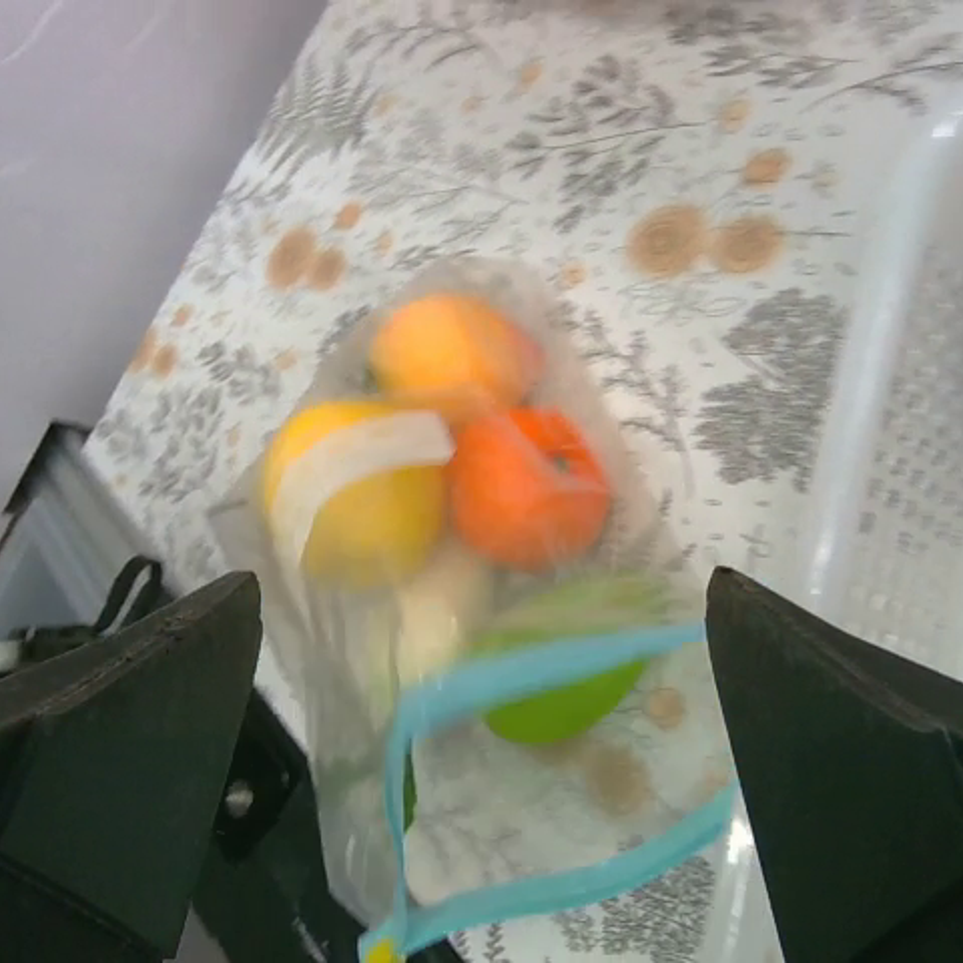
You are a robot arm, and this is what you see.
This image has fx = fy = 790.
- Is the x-value of the orange ball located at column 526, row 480 larger than that of the yellow toy fruit located at column 376, row 520 in the image?
A. no
B. yes
- B. yes
- Suppose a pointer is wrongly resting on the orange ball instead of the yellow toy fruit located at column 376, row 520. To fix it, should it slide right or left in the picture?
A. left
B. right
- A. left
